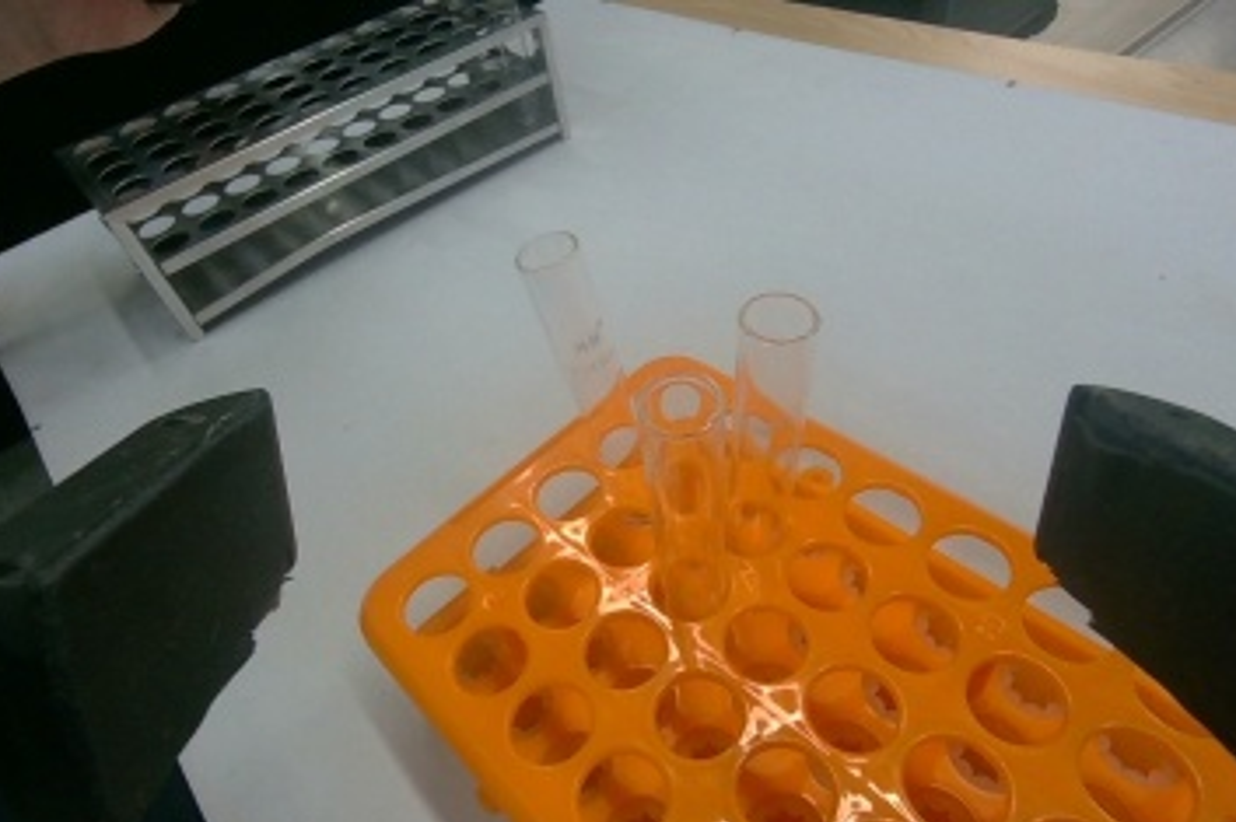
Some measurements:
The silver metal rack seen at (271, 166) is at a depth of 0.39 m.
